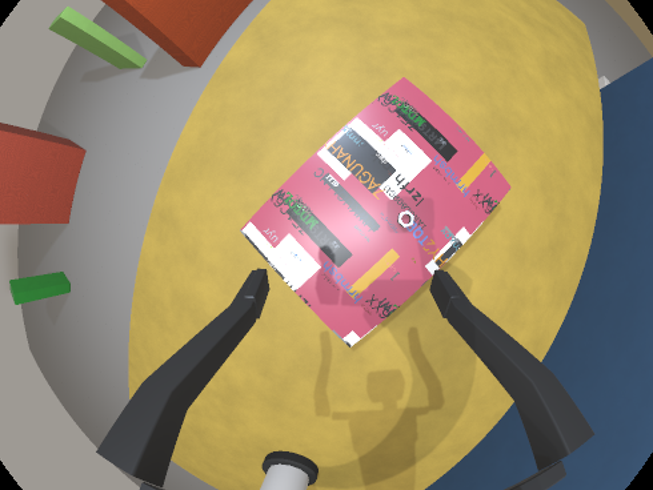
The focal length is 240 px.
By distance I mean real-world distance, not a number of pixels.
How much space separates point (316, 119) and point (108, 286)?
1.62m

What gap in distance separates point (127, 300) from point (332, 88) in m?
1.49

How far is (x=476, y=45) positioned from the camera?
0.674 feet

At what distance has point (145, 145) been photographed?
37.95 inches

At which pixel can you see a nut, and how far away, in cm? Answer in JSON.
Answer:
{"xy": [411, 219], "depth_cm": 19.6}

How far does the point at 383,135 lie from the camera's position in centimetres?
20.1

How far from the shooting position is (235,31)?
2.850ft

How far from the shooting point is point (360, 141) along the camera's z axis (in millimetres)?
203

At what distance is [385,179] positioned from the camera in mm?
203

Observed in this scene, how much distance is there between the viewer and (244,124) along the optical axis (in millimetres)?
251

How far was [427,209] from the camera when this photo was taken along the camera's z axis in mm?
200

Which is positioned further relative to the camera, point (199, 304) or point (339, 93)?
point (199, 304)

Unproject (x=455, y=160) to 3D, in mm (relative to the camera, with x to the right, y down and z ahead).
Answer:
(119, -78, 193)

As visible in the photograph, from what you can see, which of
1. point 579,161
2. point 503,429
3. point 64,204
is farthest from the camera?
point 64,204

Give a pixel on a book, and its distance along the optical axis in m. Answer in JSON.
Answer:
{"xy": [361, 204], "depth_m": 0.207}

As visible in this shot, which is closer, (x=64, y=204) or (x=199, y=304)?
(x=199, y=304)

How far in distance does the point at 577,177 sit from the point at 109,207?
6.036 ft

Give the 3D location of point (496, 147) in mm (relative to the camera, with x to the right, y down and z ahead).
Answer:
(197, -113, 216)

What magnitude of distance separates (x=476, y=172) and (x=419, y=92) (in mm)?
95
